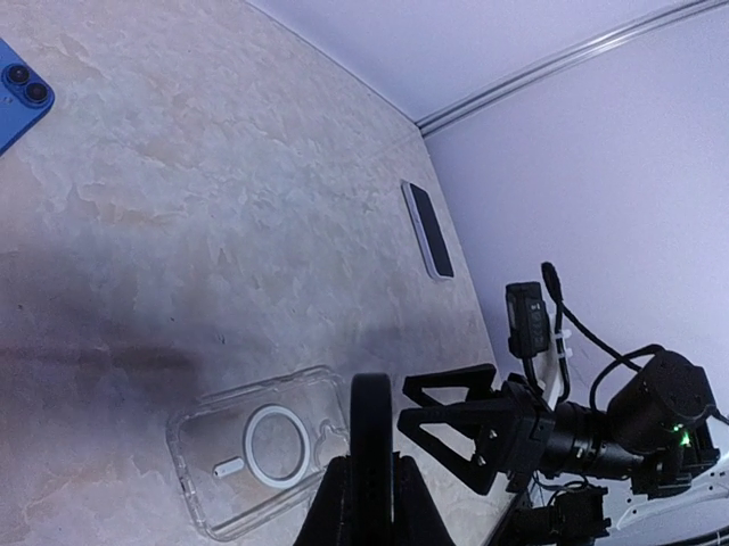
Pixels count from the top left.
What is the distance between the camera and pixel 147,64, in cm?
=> 25.0 cm
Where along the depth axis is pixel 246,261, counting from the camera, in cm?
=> 28.0 cm
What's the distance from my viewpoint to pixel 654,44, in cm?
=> 58.3 cm
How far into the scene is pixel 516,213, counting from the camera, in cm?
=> 74.6 cm
